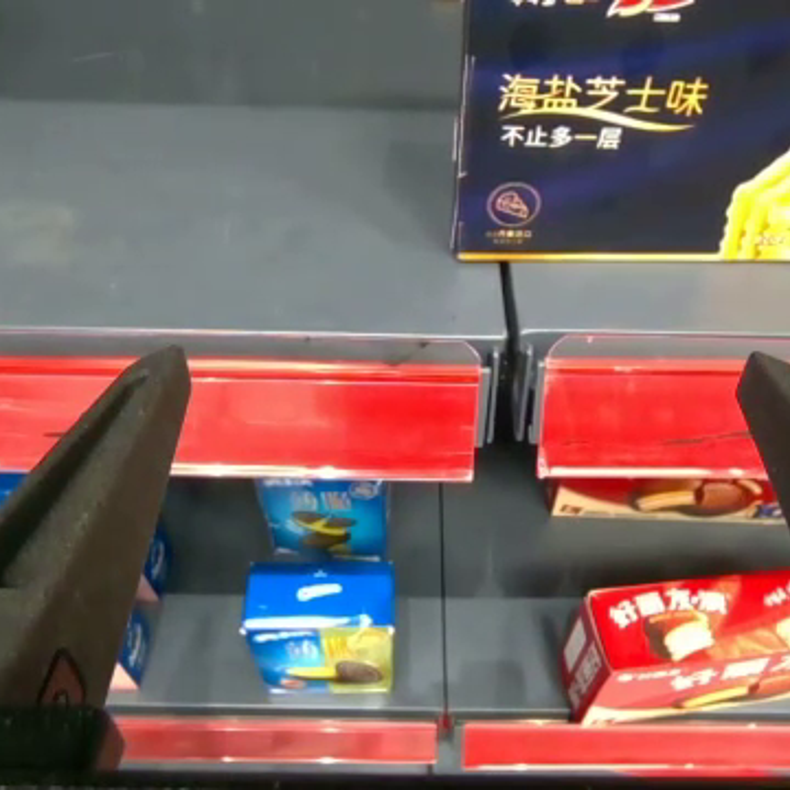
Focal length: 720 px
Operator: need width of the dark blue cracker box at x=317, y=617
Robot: ~95 mm
